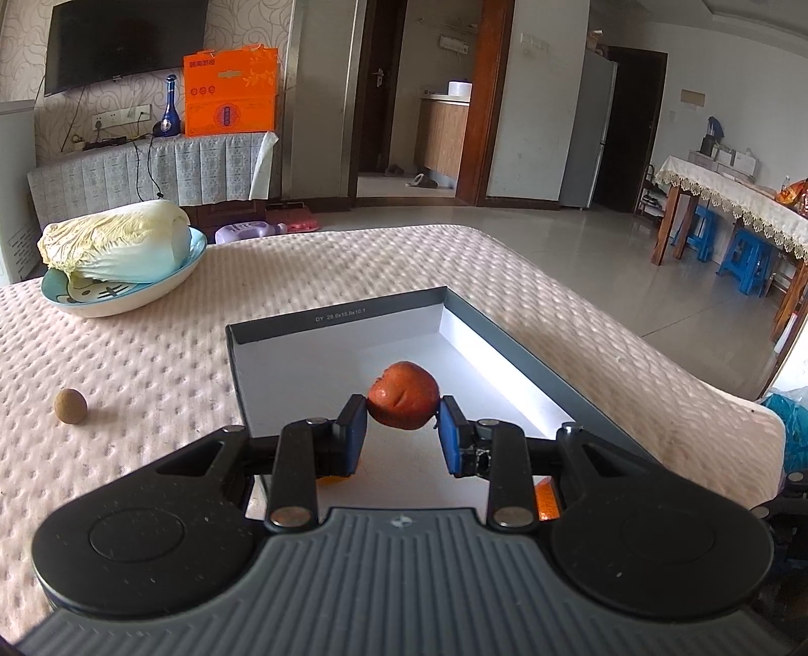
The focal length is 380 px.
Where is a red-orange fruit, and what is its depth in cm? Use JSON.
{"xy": [404, 394], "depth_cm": 14.7}
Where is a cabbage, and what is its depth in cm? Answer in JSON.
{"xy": [116, 242], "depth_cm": 28.0}
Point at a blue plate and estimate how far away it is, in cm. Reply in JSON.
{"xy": [127, 298], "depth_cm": 26.4}
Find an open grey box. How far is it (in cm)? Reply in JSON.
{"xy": [334, 323], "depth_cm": 26.2}
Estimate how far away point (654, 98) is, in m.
2.877
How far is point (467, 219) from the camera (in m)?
2.361
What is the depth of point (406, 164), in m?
3.434
